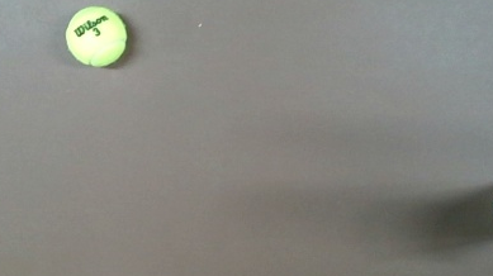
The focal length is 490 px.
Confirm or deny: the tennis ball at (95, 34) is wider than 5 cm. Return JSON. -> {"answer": true}
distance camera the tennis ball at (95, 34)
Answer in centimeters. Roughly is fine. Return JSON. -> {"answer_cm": 54}
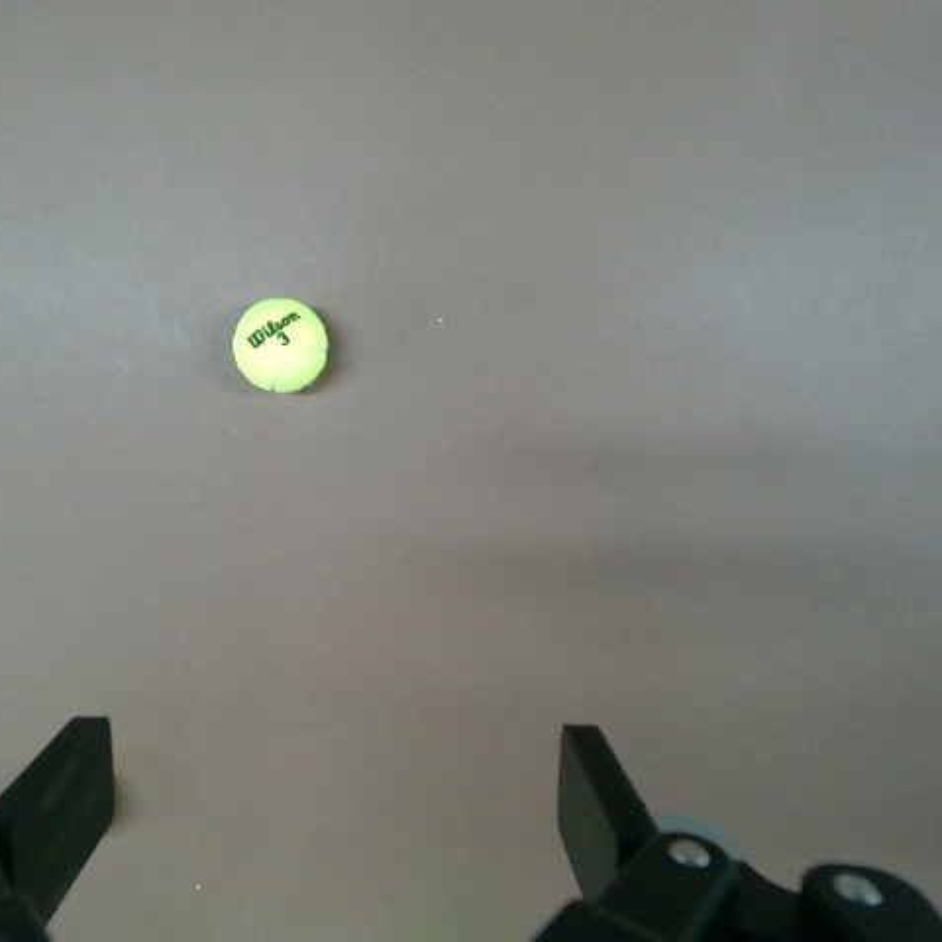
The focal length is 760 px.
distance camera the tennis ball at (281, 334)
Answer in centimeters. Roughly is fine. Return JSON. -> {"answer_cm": 53}
